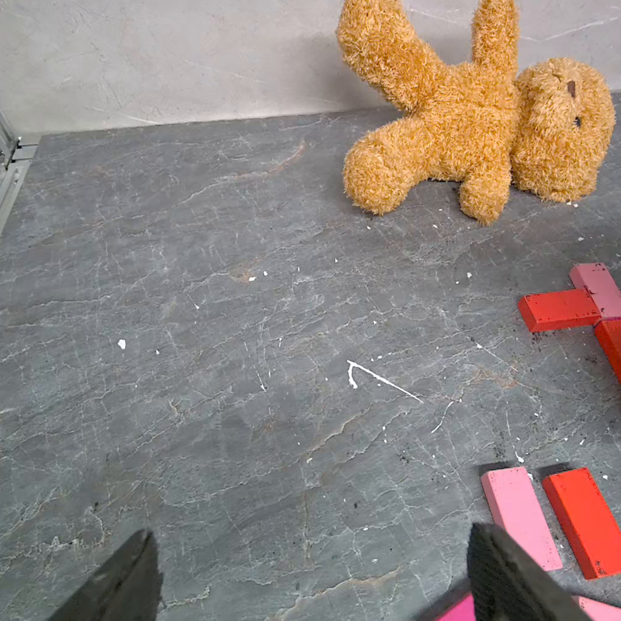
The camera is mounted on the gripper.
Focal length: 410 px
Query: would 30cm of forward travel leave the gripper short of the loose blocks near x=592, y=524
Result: no
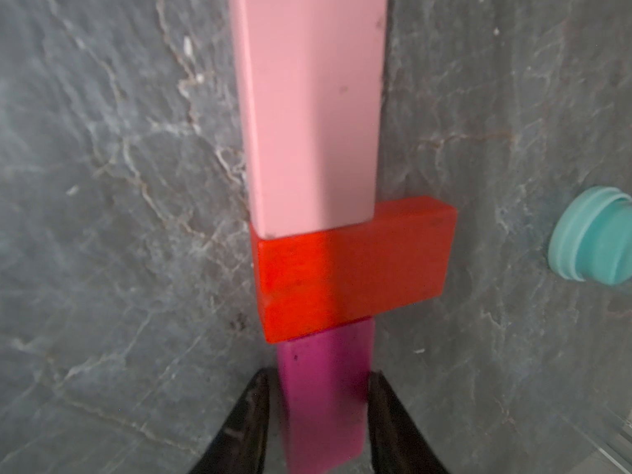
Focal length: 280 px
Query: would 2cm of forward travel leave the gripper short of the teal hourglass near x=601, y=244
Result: yes
